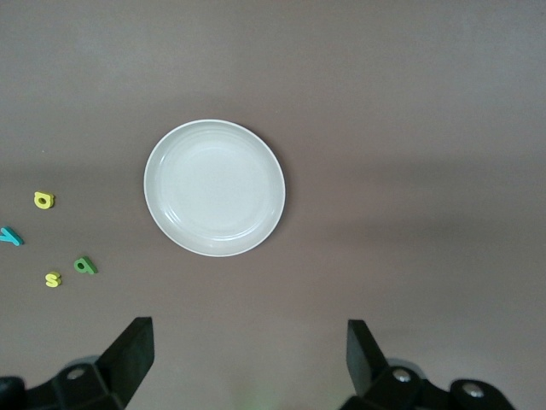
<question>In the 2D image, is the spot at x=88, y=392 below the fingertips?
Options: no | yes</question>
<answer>yes</answer>
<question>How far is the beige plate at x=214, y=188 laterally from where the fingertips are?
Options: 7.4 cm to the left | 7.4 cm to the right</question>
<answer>7.4 cm to the left</answer>
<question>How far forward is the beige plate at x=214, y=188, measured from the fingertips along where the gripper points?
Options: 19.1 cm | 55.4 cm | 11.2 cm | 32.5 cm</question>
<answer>32.5 cm</answer>
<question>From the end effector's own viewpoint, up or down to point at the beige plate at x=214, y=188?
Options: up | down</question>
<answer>up</answer>
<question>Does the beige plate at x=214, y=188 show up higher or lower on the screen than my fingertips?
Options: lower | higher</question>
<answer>higher</answer>
